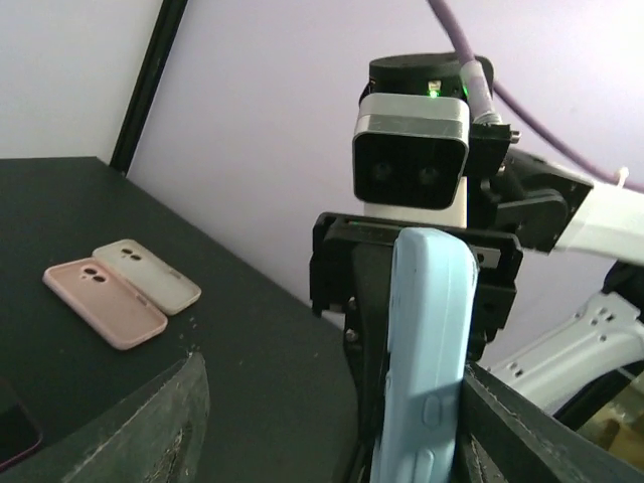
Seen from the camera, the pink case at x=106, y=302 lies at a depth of 49.6cm.
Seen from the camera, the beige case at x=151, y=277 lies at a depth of 58.0cm.
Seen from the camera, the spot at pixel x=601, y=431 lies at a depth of 245.1cm.
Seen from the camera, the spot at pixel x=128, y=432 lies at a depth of 6.6cm.
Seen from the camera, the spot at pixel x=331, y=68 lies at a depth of 70.3cm.
